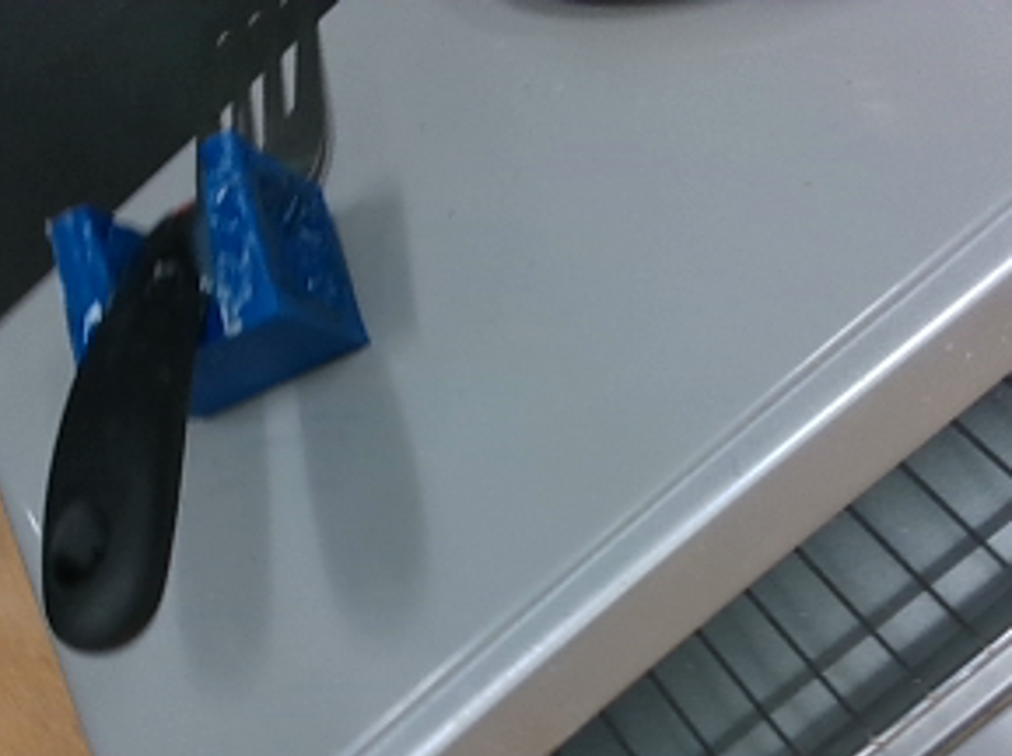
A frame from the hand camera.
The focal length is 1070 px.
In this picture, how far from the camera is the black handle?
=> 18.1 centimetres
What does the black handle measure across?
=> 2.3 centimetres
